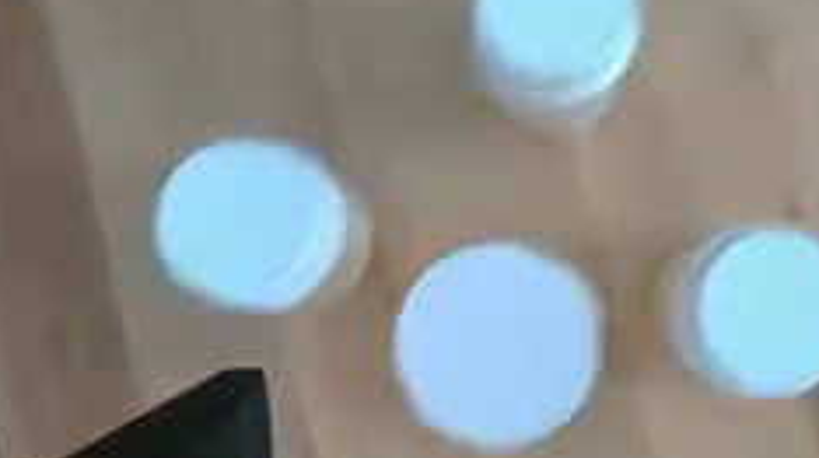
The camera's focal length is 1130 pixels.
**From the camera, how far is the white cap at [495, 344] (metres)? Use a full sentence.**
In camera coordinates, the white cap at [495, 344] has a depth of 0.25 metres.

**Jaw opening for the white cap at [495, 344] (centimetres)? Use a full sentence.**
In reality, the white cap at [495, 344] is 5 centimetres wide.

